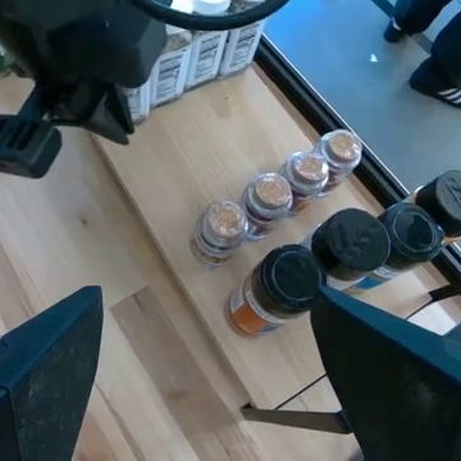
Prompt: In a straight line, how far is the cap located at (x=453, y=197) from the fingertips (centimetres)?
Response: The fingertips are 26.5 cm from the cap located at (x=453, y=197).

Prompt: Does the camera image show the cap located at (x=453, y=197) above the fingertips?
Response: Yes.

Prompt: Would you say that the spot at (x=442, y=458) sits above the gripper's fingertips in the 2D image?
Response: No.

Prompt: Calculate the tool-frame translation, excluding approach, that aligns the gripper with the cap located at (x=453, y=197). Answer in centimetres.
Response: The sideways and vertical offset from the gripper's axis to the cap located at (x=453, y=197) is 18.9 cm right and 2.3 cm down.

